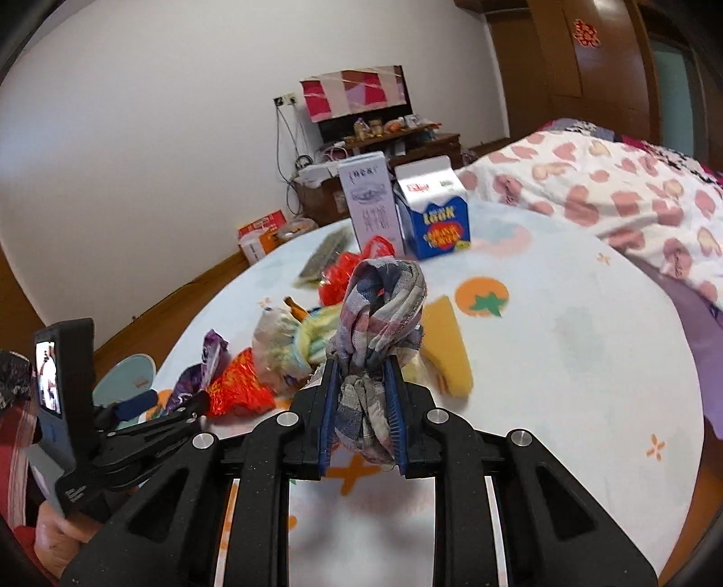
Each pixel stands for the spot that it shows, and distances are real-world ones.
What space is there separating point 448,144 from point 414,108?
0.568 meters

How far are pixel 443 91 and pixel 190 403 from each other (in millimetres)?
3331

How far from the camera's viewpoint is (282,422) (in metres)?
0.072

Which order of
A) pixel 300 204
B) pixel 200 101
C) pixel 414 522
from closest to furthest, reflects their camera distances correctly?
pixel 414 522, pixel 200 101, pixel 300 204

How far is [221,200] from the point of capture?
1757 millimetres

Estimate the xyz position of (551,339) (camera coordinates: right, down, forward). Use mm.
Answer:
(160, 36, 189)

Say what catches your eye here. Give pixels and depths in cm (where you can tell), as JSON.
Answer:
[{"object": "tablecloth", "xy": [565, 361], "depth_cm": 16.8}, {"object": "purple wrapper", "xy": [203, 366], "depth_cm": 23.5}, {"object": "knotted plaid cloth", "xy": [379, 307], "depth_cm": 11.6}, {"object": "yellow sponge", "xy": [445, 343], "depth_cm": 19.0}, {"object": "bed", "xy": [610, 190]}]

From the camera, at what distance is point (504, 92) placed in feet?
9.173

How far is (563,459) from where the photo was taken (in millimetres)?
116

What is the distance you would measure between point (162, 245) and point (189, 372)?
6.278 feet

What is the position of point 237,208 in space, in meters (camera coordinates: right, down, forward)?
(-0.883, -0.645, 1.845)

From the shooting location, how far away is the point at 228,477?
60 mm

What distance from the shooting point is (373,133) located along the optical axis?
5.825 ft

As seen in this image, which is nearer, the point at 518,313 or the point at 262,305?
the point at 518,313

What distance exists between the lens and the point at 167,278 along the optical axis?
5.717 feet

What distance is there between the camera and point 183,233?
169.0cm

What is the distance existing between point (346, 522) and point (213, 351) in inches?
7.70

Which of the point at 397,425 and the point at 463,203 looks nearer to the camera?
the point at 397,425
